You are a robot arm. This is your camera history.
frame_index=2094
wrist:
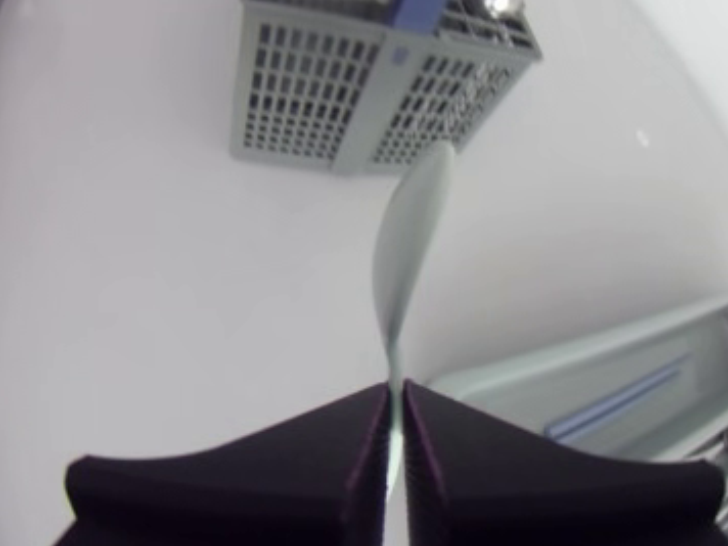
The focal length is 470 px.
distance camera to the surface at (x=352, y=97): 0.221 meters
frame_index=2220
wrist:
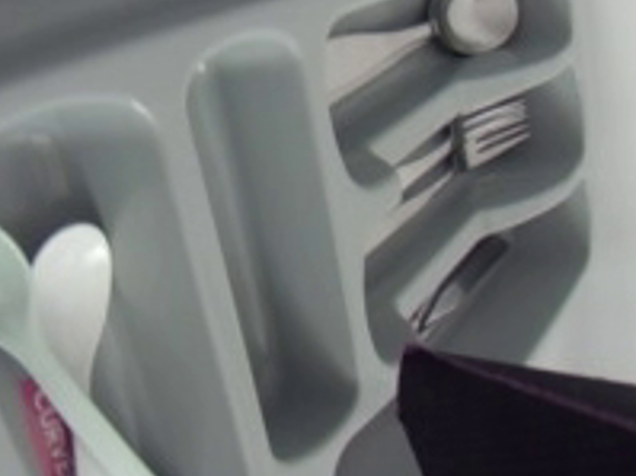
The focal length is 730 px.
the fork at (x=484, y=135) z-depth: 0.378 meters
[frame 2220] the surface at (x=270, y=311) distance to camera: 0.237 meters
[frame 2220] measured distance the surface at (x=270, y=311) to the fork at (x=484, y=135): 0.191 meters
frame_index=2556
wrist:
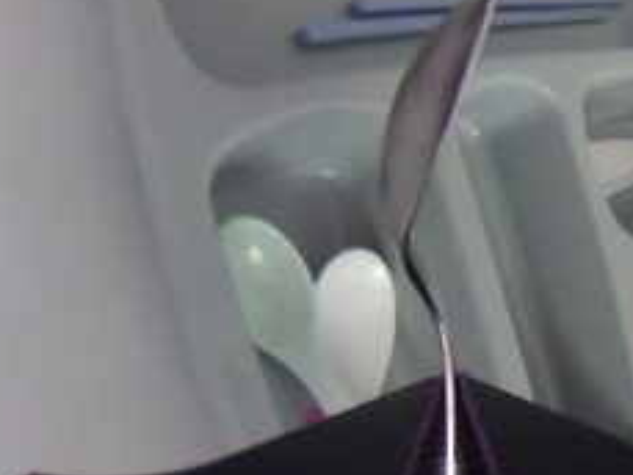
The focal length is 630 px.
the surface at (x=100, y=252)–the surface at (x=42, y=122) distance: 0.036 meters
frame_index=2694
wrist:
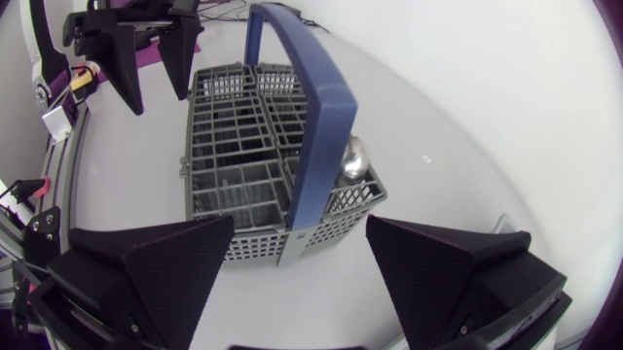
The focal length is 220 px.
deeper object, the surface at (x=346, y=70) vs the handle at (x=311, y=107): The surface at (x=346, y=70)
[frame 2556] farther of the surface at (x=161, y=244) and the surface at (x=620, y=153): The surface at (x=620, y=153)
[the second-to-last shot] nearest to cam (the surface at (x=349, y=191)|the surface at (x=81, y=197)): The surface at (x=81, y=197)
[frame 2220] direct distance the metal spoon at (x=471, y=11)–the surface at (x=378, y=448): 0.210 meters
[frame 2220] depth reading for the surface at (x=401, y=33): 0.303 meters
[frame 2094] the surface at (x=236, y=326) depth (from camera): 0.234 meters
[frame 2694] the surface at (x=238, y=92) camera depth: 0.220 meters
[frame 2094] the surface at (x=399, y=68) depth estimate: 0.199 meters
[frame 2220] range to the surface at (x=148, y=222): 0.173 meters
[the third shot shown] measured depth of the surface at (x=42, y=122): 0.150 meters
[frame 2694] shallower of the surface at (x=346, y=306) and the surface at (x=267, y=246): The surface at (x=267, y=246)
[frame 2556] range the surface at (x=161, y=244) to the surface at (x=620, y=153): 0.207 meters
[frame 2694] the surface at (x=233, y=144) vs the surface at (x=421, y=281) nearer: The surface at (x=421, y=281)
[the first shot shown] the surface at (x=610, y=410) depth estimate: 0.271 meters
